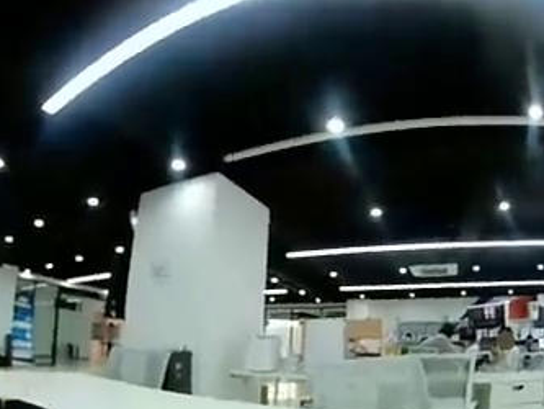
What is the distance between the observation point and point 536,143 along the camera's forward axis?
272.2 centimetres

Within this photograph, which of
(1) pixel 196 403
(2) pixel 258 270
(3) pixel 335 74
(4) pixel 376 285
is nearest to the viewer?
(1) pixel 196 403

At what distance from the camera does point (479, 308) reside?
419.6 cm

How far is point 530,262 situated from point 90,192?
6933 mm

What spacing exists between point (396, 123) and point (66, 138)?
10.166ft

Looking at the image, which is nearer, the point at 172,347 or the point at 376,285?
the point at 172,347

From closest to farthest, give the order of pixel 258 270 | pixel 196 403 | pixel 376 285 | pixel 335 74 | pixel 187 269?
pixel 196 403 < pixel 335 74 < pixel 187 269 < pixel 258 270 < pixel 376 285

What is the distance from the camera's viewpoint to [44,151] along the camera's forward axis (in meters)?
3.21

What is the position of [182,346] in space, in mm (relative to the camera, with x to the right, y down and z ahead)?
(-764, 1141, 2629)

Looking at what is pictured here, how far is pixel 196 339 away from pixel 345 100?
2318mm

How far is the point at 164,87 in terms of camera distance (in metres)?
2.68

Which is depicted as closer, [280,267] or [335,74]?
[335,74]

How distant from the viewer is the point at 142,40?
168.3 cm

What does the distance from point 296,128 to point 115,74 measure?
1.65m

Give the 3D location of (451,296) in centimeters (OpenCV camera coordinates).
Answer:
(277.8, 129.8, 468.5)

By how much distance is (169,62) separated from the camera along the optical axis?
96.29 inches

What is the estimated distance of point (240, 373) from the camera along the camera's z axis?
2.38 m

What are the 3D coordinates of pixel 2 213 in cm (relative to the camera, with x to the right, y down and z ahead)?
(-437.1, -20.6, 442.7)

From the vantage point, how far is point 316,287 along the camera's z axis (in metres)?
5.05

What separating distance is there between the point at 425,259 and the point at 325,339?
3.15 metres

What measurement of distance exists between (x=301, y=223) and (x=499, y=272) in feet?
11.40

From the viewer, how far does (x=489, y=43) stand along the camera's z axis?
192.6 centimetres

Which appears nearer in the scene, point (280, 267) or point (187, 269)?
point (187, 269)
